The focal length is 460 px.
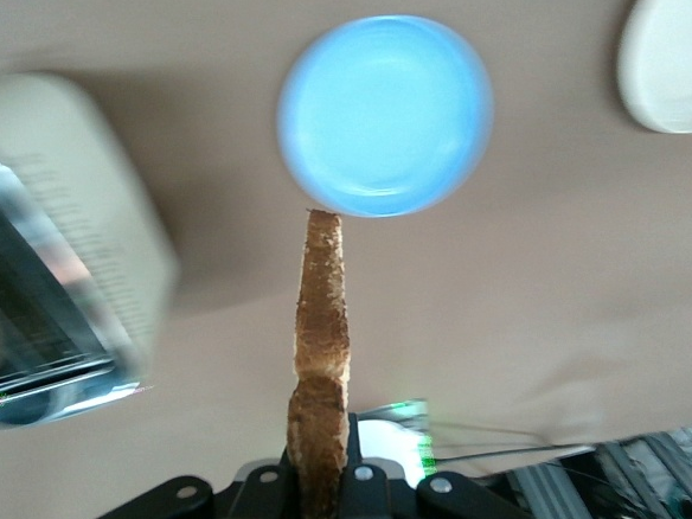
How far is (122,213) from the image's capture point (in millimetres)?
412

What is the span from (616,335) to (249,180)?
23.54 inches

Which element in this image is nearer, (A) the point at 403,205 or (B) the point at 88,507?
(A) the point at 403,205

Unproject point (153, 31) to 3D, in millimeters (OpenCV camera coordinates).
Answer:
(-170, -201, 409)

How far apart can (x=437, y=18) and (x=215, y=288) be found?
14.92 inches

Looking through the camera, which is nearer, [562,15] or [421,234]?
[562,15]

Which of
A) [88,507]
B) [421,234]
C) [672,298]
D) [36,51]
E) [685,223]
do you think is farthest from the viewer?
[88,507]

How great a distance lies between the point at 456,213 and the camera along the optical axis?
54.6 cm

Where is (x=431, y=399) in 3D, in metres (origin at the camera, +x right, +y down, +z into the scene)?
(0.135, 0.221, 0.716)

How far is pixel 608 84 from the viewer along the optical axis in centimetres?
48.7

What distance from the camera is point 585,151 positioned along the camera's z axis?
1.722 ft

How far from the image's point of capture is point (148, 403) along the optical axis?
2.095 ft

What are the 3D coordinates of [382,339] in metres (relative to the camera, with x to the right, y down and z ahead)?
(0.050, 0.111, 0.634)

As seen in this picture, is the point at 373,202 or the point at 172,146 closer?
the point at 172,146

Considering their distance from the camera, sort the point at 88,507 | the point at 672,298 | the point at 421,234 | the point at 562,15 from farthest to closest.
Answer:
the point at 88,507
the point at 672,298
the point at 421,234
the point at 562,15

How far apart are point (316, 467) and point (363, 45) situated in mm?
397

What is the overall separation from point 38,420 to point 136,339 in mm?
112

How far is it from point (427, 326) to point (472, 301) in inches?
2.76

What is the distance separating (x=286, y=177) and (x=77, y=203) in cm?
20.5

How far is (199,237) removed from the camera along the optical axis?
0.517 metres

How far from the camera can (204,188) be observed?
0.490 m

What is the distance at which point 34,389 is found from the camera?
37.1cm

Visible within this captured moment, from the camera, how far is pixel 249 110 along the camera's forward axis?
1.491 ft
